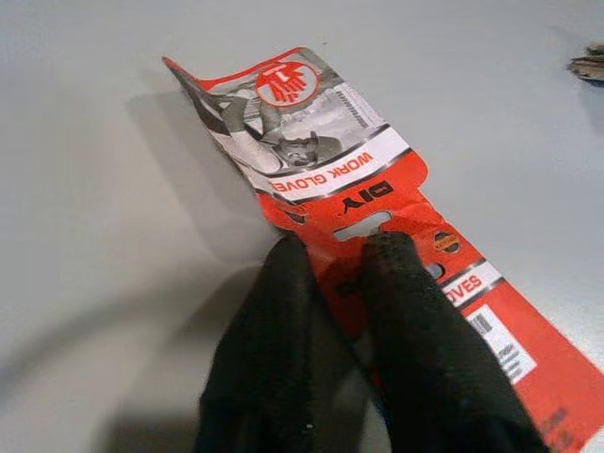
> Which has more distance from the camera: pixel 572,68 or the card at 331,150? Reply in plain English.
In this photo, of the card at 331,150 and pixel 572,68, the more distant one is pixel 572,68.
> If I'm looking through this camera, how far away is pixel 125,439? Reply in plain English.
Relative to the camera, pixel 125,439 sits at a depth of 8.4 cm.
> Need to know the nearer one: pixel 589,233 or pixel 416,320. Reply in plain English.
Between pixel 416,320 and pixel 589,233, the nearer to the camera turns out to be pixel 416,320.
> How far off is pixel 218,146 from whoever took this picture? Reply in plain English.
From where the picture was taken, pixel 218,146 is about 13.2 cm away.
> Pixel 120,274 is less than 20 cm from camera, true?
yep
> Estimate the true distance between pixel 372,219 and the card at 331,150. Reply in plain English.
Measured in 3D, the distance from pixel 372,219 to the card at 331,150 is 2.8 cm.
> Can you tell how far pixel 372,219 is from the camera? Reply in plain English.
The z-distance from the camera to pixel 372,219 is 11.5 cm.
